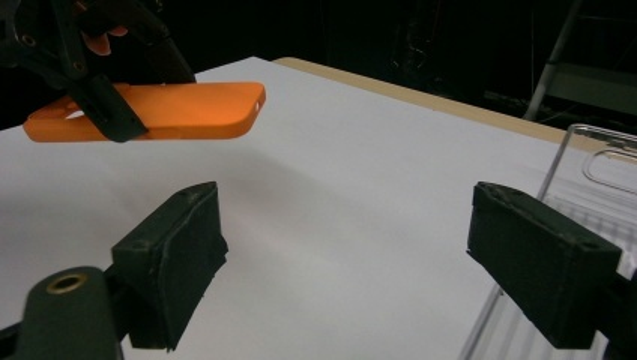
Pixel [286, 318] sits 21.6 cm from the camera.
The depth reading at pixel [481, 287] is 23.1 cm.
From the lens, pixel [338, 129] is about 42.0 cm away.
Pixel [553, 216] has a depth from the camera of 7.4 cm.
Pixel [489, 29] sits 151.6 cm from the camera.
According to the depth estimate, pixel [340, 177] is 33.9 cm from the camera.
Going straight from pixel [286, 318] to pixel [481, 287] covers 13.9 cm.
